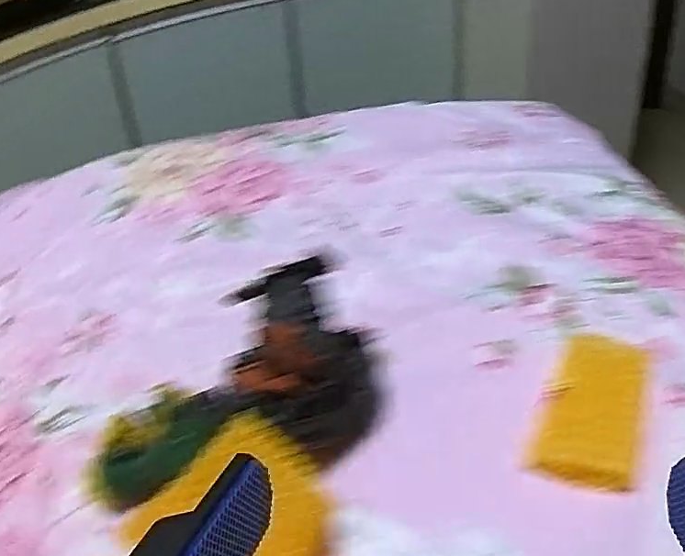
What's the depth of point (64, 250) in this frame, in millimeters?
Roughly 404 millimeters
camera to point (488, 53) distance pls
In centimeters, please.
Roughly 111.6 centimeters
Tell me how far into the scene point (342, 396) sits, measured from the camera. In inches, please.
Roughly 9.4 inches
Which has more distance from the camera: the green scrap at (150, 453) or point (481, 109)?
Point (481, 109)
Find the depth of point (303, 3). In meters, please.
Roughly 1.066 meters
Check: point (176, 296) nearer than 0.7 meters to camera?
Yes
